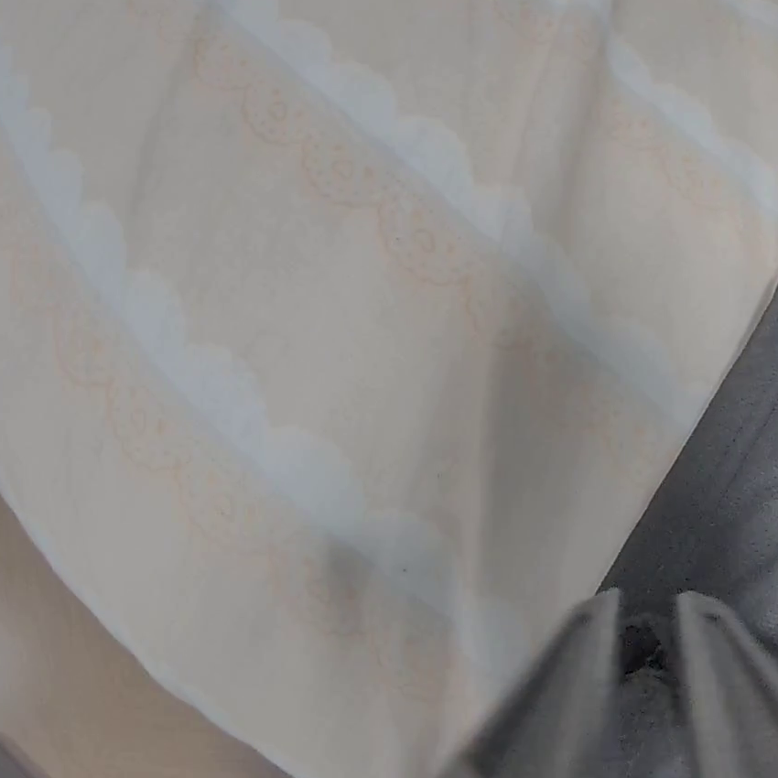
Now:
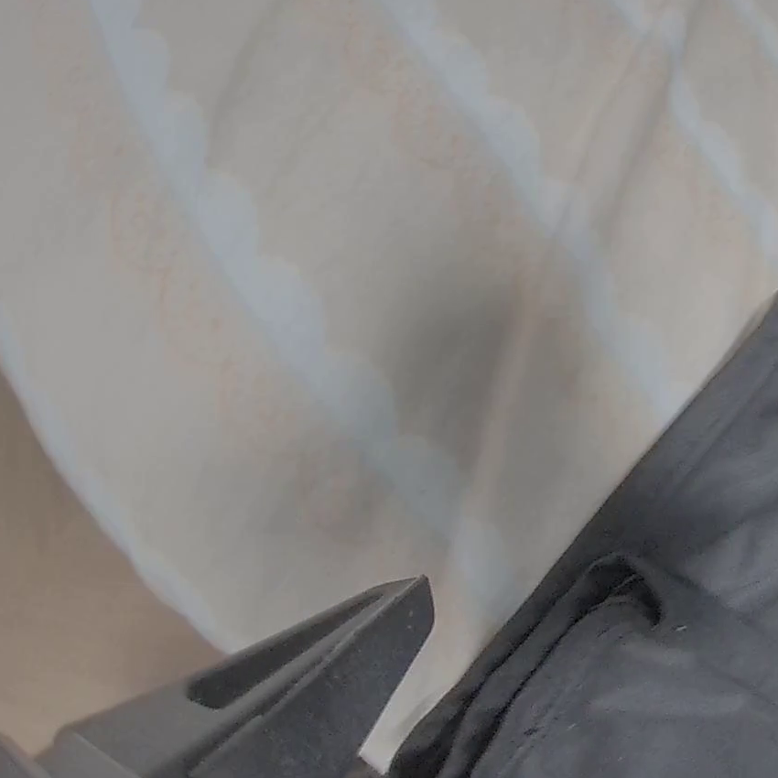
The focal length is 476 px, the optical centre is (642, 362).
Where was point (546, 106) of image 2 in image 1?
[468, 110]
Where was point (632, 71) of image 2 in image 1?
[560, 50]
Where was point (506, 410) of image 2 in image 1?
[483, 460]
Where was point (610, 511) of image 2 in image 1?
[632, 553]
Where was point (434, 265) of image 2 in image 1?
[370, 314]
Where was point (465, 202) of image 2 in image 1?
[393, 236]
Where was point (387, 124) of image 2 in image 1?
[297, 175]
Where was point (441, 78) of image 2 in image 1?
[347, 112]
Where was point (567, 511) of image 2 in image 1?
[581, 562]
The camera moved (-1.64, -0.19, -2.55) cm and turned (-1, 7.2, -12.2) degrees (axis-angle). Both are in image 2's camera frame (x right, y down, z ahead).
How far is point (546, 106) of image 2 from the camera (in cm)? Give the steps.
In image 1: (468, 110)
Lens distortion: too large to triangulate
Depth by eye ~ 13.6 cm
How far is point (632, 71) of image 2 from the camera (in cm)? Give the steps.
In image 1: (560, 50)
Lens distortion: too large to triangulate
Depth by eye ~ 15.1 cm
